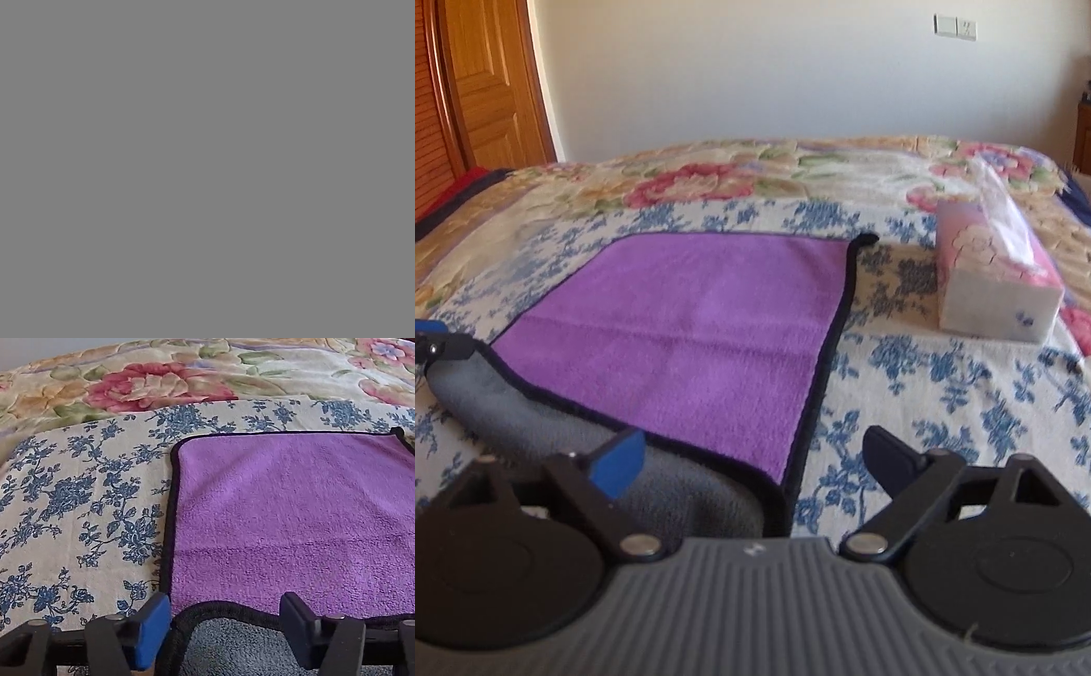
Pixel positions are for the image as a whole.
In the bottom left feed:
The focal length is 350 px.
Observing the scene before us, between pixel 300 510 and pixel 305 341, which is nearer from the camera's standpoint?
pixel 300 510

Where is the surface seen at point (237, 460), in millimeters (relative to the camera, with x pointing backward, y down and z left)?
(-348, -46, -29)

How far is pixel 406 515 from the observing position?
10.57 inches

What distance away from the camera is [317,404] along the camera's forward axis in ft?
1.517

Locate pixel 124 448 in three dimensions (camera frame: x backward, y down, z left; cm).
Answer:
(-38.8, -6.7, 9.3)

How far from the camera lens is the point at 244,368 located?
2.248ft

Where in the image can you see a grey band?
(261, 646)

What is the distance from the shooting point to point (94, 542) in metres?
0.262

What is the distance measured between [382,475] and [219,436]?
0.595ft

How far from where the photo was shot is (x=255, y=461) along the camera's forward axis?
1.132 ft

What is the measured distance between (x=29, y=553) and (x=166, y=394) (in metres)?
0.399

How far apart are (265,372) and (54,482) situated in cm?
49.5

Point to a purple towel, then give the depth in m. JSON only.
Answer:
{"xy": [324, 518], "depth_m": 0.272}

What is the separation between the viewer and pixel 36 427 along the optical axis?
0.465 meters

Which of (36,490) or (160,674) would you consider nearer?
(160,674)

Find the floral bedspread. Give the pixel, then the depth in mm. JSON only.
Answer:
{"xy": [58, 513], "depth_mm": 294}

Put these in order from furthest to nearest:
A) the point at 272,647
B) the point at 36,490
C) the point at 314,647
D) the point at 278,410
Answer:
the point at 278,410 > the point at 36,490 > the point at 272,647 > the point at 314,647

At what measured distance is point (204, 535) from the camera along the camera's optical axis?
260mm

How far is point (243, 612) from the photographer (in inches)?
7.13

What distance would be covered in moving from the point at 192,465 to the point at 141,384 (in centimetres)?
34.3
